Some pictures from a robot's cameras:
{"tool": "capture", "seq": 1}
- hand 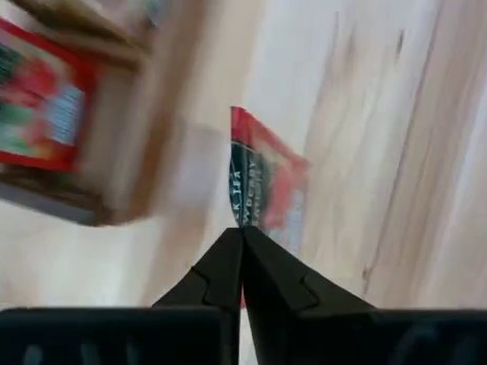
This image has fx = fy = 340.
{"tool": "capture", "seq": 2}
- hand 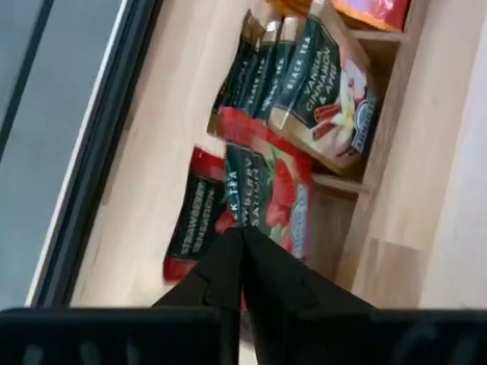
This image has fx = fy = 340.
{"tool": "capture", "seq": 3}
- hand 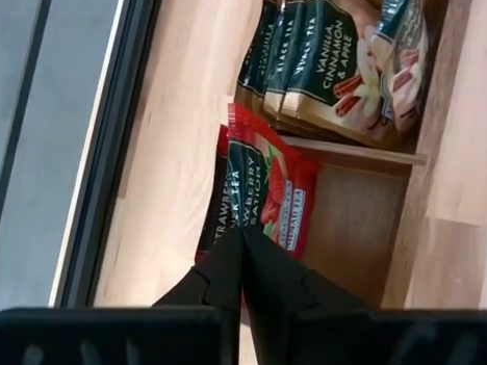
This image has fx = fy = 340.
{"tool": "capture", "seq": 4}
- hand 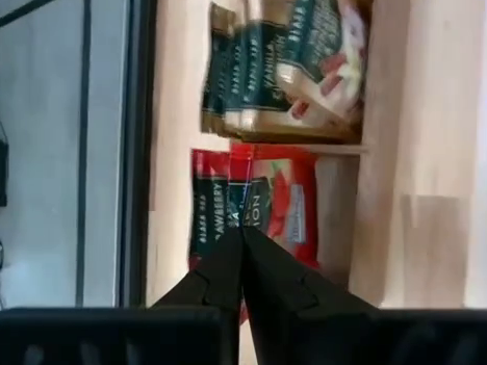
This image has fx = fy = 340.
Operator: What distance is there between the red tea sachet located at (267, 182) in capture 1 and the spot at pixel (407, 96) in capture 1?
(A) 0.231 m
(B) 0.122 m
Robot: (B)
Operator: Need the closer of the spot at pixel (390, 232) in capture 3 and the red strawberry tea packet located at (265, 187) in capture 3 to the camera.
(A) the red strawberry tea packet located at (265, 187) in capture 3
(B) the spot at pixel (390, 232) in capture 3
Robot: (A)
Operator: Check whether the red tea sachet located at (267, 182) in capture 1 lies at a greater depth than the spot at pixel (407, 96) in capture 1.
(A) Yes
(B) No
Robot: (B)
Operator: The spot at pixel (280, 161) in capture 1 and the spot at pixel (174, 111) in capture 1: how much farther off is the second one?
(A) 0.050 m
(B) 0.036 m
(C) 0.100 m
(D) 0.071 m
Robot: (A)
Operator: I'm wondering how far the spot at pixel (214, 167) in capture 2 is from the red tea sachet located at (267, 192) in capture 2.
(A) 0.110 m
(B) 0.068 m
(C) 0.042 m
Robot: (C)
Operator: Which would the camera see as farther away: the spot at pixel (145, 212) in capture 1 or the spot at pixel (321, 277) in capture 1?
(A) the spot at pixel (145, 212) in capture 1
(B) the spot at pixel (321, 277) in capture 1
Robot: (A)
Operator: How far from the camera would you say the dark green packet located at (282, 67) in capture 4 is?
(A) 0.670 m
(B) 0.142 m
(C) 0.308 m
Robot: (B)
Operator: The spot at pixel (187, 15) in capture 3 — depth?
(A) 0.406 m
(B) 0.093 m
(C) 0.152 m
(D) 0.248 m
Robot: (D)
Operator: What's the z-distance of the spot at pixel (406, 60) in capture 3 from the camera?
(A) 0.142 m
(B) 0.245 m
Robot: (A)
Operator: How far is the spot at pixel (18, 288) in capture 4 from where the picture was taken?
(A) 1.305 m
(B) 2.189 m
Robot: (B)
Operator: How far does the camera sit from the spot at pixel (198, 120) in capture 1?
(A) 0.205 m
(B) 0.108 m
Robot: (A)
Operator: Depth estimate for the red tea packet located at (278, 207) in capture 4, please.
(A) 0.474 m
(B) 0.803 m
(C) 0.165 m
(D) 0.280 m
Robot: (C)
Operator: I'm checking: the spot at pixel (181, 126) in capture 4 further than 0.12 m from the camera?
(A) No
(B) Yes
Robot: (B)
